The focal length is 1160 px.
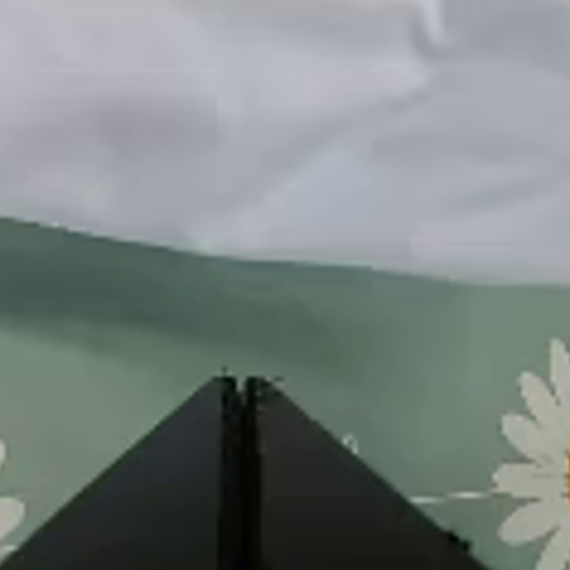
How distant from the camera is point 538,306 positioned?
483mm

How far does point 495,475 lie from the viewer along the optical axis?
18.17 inches

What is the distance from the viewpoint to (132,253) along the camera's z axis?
380 millimetres

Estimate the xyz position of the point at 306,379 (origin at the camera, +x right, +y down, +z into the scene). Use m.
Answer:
(0.008, 0.033, 0.415)

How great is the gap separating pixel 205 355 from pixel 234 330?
1.4cm

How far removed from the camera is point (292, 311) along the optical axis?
0.414 meters

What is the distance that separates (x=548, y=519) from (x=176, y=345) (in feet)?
0.603

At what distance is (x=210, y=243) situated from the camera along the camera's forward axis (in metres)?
0.391

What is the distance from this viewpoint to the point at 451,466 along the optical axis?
0.449m

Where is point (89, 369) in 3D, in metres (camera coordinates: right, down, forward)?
(-0.062, 0.027, 0.368)

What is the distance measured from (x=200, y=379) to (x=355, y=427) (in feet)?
0.221

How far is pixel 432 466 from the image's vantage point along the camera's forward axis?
0.444 meters

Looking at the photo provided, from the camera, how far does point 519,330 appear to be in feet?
1.562

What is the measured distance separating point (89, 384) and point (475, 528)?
172 mm

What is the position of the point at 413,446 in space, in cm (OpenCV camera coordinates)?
(4.8, 6.1, 44.0)

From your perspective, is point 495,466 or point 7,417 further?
point 495,466

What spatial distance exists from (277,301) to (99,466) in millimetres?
88

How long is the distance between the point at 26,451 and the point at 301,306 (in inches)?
4.50

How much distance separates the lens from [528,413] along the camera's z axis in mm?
474
